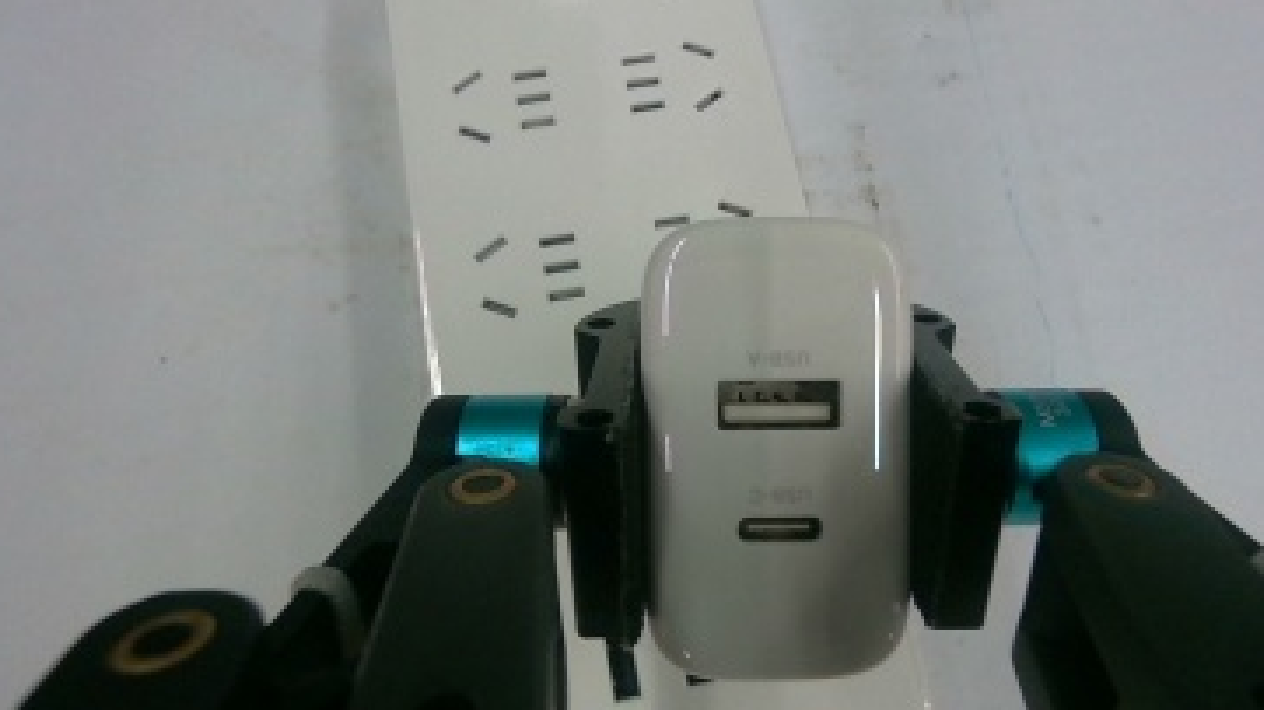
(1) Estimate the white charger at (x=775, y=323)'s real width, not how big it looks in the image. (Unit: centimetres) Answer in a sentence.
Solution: It's about 3.2 centimeters across.
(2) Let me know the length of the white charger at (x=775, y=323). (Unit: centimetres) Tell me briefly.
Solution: Roughly 5.9 centimeters.
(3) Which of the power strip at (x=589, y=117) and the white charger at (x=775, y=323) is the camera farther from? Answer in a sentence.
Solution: The power strip sits farther back.
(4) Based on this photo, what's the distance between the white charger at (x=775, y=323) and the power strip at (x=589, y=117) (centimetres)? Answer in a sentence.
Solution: They're about 9.9 centimeters apart.
